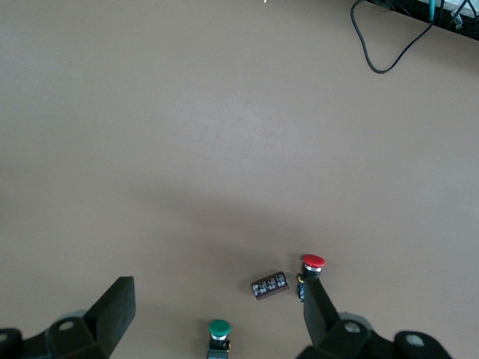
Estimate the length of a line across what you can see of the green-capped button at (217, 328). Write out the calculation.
Real span ≈ 3.7 cm
Edges: (209, 328), (230, 328)
Apparent span = 230 − 209 = 21 px
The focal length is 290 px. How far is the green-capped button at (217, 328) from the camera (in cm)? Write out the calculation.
Distance from the camera = focal length × real span / apparent span = 290 × 3.7 / 21 = 51.1 cm
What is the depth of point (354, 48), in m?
0.505
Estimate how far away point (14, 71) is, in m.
0.502
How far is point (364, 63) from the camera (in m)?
0.507
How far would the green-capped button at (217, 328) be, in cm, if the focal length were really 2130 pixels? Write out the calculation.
Distance from the camera = focal length × real span / apparent span = 2130 × 3.7 / 21 = 375.3 cm
